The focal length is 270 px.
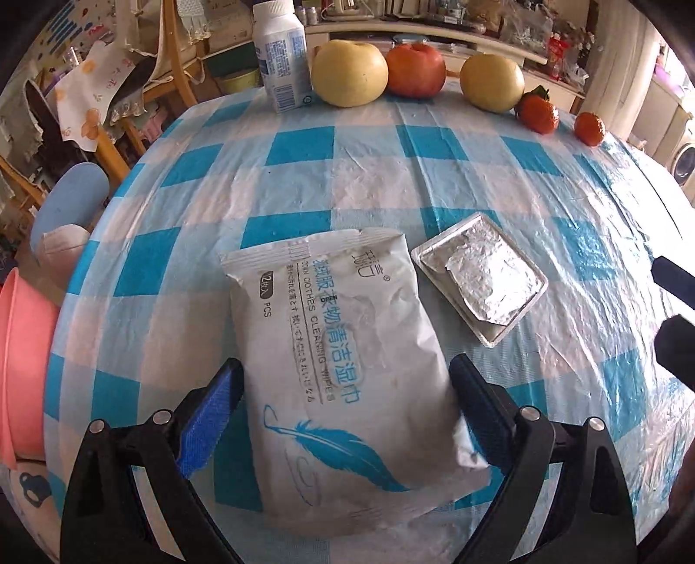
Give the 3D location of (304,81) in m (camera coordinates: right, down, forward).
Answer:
(-0.047, -0.216, 0.217)

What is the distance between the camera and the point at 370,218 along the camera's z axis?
159mm

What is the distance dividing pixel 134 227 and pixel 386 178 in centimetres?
21.5

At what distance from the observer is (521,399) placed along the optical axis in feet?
0.34

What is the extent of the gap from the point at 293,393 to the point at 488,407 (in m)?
0.07

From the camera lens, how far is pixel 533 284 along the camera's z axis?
0.13 metres

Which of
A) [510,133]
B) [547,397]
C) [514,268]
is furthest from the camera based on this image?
[510,133]

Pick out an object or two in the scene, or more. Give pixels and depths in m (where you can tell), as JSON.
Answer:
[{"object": "shallow foil tray", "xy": [480, 289], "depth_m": 0.121}, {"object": "white wipes packet", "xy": [343, 360], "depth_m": 0.098}, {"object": "pink basin", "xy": [20, 369]}, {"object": "counter", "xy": [435, 174], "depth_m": 0.178}]

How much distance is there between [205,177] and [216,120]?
13.2cm

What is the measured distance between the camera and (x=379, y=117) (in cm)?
22.3

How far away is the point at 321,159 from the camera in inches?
7.51

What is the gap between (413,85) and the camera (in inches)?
8.76

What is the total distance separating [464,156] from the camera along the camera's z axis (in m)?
0.19

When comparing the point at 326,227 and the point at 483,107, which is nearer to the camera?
the point at 326,227

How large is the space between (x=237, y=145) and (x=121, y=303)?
174mm

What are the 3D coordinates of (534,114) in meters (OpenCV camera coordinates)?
(0.214, -0.200, 0.204)

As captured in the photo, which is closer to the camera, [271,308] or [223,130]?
[271,308]

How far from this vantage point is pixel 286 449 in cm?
8.2
